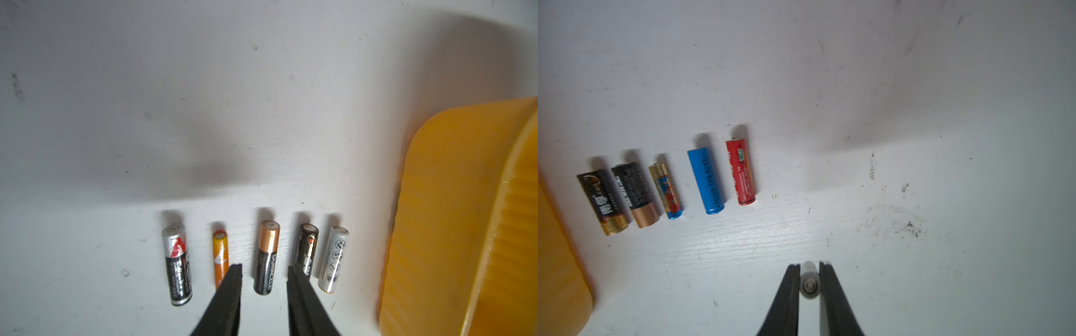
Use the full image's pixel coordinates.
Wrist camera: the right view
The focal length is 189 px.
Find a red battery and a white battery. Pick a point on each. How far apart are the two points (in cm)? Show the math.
Red battery: pixel (741, 172), depth ≈ 13.7 cm
White battery: pixel (809, 283), depth ≈ 8.1 cm
Offset in the image plane ≈ 6.5 cm
Depth offset = 13.7 − 8.1 = 5.6 cm
Straight-line distance = √(offset in the image plane² + depth offset²) = √(6.5² + 5.6²) = 8.6 cm
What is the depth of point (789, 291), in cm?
7.4
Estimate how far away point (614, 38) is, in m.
0.13
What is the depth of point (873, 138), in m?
0.15
